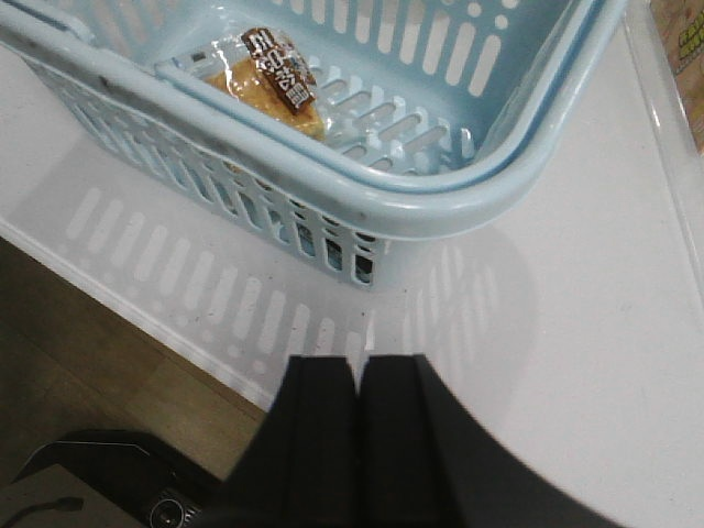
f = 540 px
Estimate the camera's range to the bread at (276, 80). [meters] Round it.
0.36
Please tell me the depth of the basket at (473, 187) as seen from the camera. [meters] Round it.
0.19
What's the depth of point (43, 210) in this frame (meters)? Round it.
0.38
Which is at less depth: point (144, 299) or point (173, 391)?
point (144, 299)
